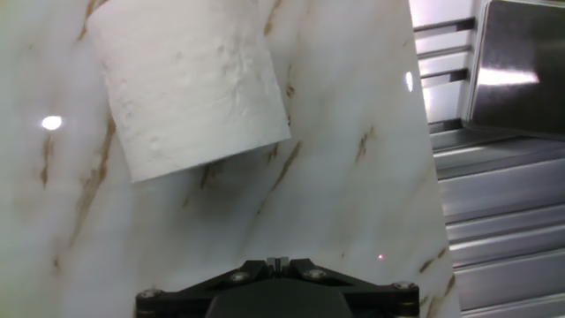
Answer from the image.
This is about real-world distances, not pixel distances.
| d(point (94,220), point (130,66)) | 16.7 cm |
| point (130,66) camera depth | 23.5 cm |
| camera-to-point (410,44) distance | 33.1 cm |
| depth reading for point (108,163) | 33.8 cm |
| d(point (410,44), point (108,163)) | 27.2 cm |
| sensor-to-point (345,44) distance | 33.1 cm |
